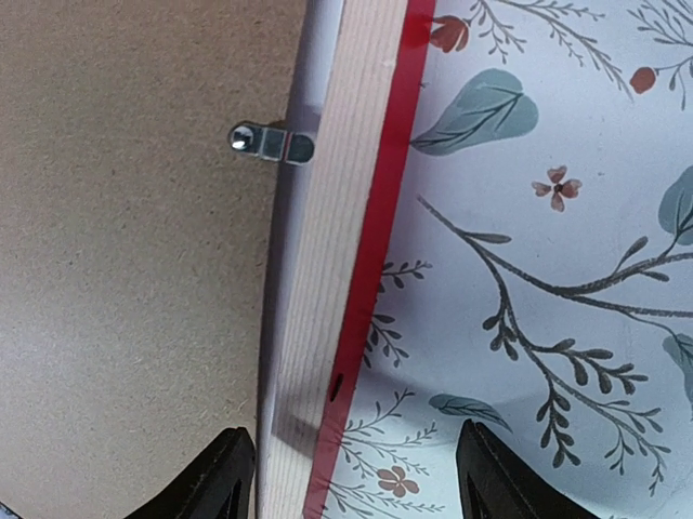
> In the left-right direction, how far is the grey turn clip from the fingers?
0.026 m left.
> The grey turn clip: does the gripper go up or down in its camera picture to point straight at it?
Up.
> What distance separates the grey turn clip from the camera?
Approx. 0.108 m.
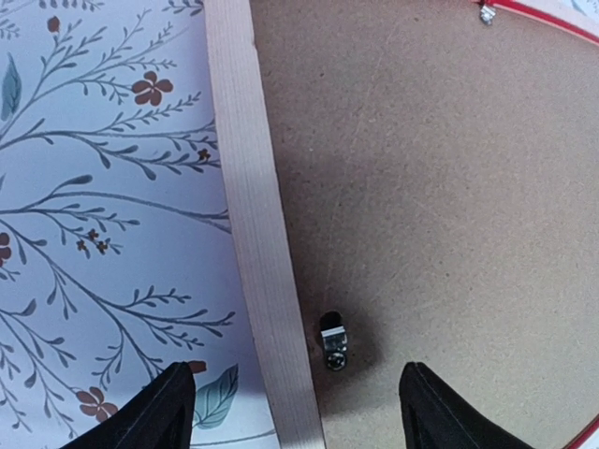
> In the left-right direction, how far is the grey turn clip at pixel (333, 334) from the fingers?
0.012 m right.
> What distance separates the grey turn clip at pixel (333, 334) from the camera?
Approx. 0.106 m.
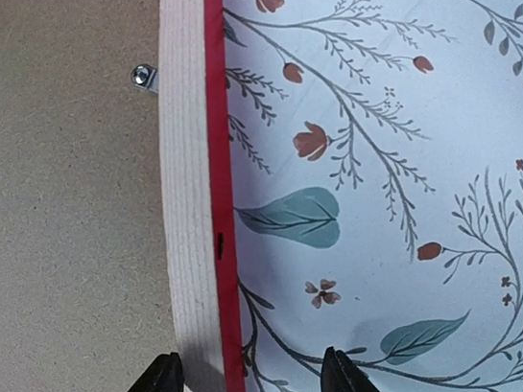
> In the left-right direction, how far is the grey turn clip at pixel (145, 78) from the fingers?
0.040 m left.
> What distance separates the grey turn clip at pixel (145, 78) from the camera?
Approx. 0.117 m.
